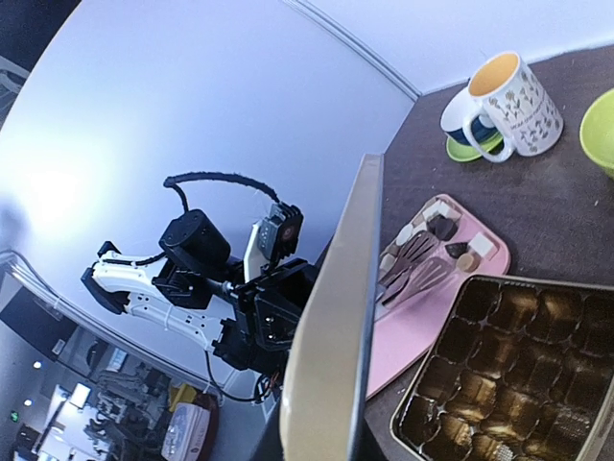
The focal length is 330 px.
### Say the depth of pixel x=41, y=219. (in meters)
approximately 0.637 meters

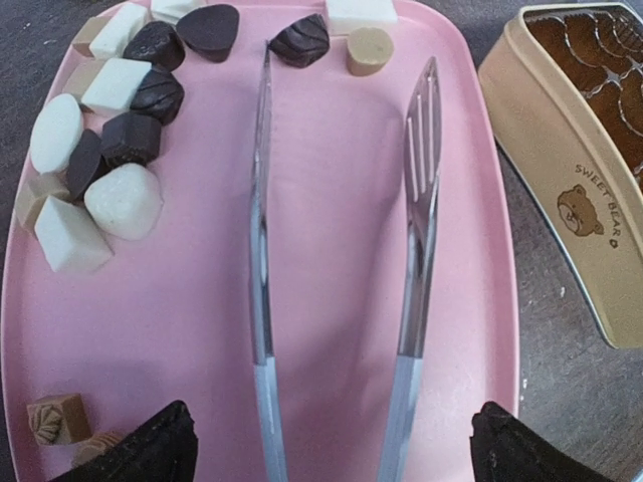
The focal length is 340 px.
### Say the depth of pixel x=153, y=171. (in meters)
approximately 0.130 meters

